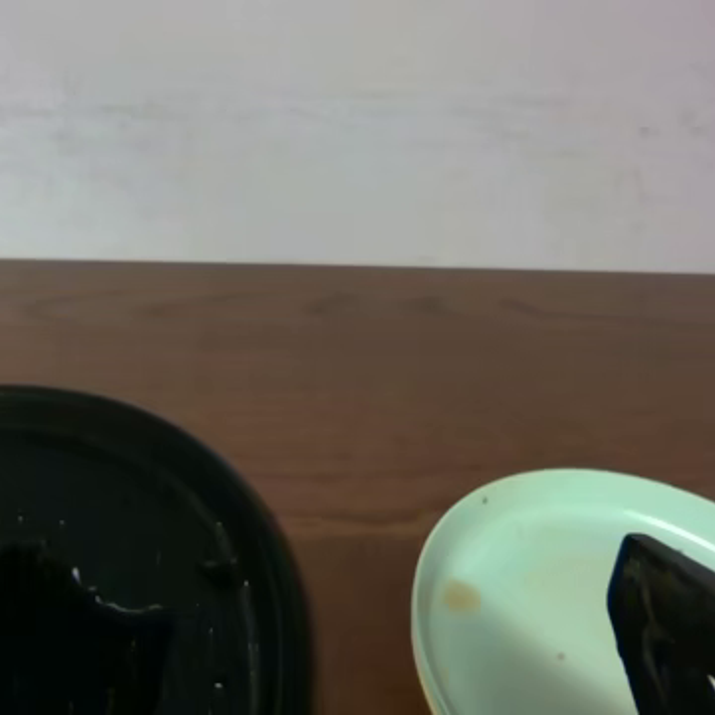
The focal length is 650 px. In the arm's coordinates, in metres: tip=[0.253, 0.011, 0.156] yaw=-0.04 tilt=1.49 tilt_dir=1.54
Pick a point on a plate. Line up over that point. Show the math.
Plate: pixel (513, 628)
Spot straight below the gripper: below the picture
Offset right in the picture ~ 0.088 m
Offset up in the picture ~ 0.112 m
Picture right, in the arm's axes = (cos(yaw), sin(yaw)) = (cos(-0.04), sin(-0.04)) = (0.999, -0.040)
Picture up, in the arm's axes = (-sin(yaw), cos(yaw)) = (0.040, 0.999)
Move = offset right * picture right + offset up * picture up = 0.088 * (0.999, -0.040) + 0.112 * (0.040, 0.999) = (0.092, 0.108) m
Goal = tip + move = (0.253, 0.011) + (0.092, 0.108) = (0.345, 0.119) m
Length of the move = sqrt(0.092**2 + 0.108**2) = 0.142 m
Lined up to begin with (within 0.02 m)? 0.142 >= 0.02, so no
